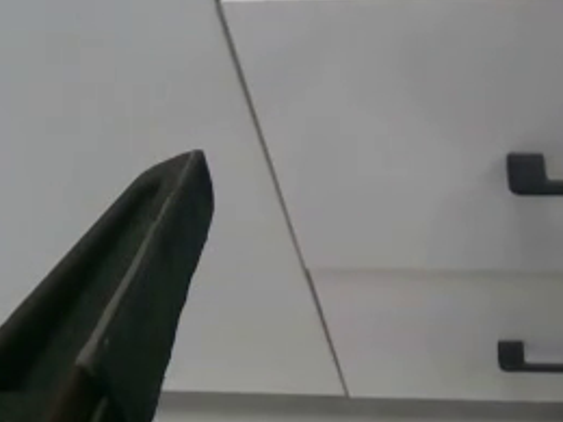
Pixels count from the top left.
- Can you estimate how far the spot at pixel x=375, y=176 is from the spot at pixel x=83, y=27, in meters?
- It's about 0.170 m.
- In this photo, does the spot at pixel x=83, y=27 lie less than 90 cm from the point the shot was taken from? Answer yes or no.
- Yes
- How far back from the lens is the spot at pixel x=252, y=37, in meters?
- Depth: 0.349 m.
